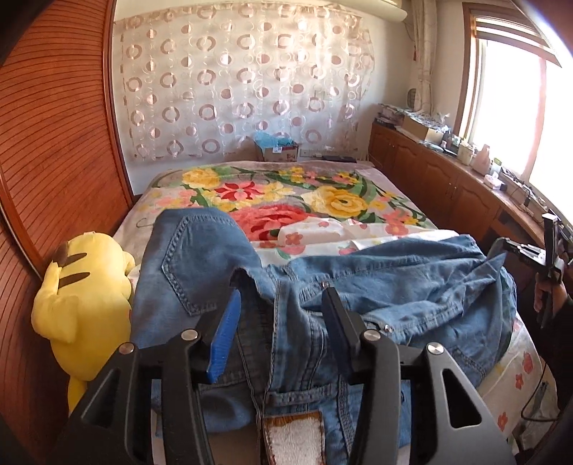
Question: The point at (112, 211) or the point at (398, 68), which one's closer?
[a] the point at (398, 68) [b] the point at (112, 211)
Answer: b

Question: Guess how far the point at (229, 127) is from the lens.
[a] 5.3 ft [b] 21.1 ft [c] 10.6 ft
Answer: a

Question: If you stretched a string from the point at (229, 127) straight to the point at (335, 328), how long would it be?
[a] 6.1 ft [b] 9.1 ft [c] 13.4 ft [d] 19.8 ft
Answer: a

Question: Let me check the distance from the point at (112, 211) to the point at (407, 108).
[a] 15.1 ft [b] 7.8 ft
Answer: b

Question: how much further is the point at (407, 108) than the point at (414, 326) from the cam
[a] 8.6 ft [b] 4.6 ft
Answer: b

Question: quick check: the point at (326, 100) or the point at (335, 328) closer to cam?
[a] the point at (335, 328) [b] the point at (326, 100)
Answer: a

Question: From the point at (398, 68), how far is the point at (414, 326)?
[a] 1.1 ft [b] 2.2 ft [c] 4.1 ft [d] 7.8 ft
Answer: d

